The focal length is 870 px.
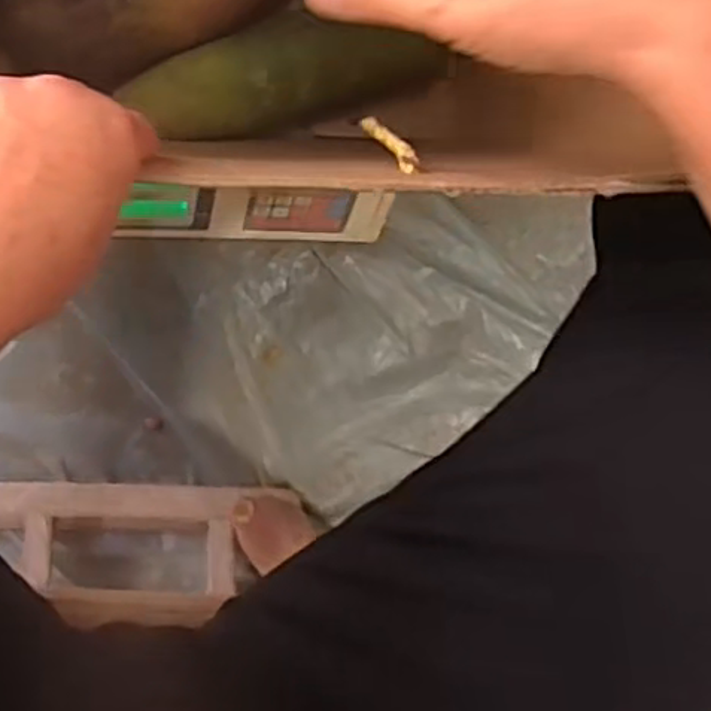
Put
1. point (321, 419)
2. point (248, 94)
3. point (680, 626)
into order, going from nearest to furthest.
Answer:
point (680, 626) → point (248, 94) → point (321, 419)

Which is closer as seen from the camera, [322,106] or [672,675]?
[672,675]

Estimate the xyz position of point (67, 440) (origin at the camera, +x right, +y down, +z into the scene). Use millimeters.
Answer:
(-231, 68, 691)

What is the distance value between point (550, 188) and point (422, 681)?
237 mm

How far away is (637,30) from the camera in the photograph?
0.240 metres

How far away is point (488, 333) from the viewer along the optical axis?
74.0 centimetres

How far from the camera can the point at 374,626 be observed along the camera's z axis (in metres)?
0.449

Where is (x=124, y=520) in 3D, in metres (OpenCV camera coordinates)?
(-0.180, 0.126, 0.682)

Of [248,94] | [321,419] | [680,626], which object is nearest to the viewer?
[680,626]

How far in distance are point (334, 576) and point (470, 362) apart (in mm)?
319

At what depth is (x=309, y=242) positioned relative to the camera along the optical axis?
67.8cm

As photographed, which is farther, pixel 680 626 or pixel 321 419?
pixel 321 419

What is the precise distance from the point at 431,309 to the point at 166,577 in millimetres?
315

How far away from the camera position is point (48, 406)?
672mm

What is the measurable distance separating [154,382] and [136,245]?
0.365 feet

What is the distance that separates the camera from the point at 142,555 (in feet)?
2.342

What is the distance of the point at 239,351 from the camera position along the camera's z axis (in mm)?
692

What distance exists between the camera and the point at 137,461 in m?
0.712

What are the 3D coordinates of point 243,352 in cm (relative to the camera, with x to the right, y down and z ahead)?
(-9.0, -0.4, 69.4)

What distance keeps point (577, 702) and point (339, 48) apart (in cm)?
34.3

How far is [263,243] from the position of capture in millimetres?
669

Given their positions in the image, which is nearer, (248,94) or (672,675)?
(672,675)

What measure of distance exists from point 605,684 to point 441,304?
355 mm
